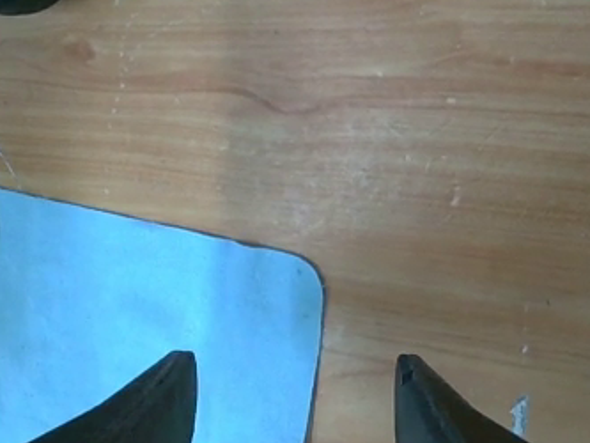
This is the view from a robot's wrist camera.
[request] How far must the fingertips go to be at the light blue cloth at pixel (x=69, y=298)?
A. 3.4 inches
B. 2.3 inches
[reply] A. 3.4 inches
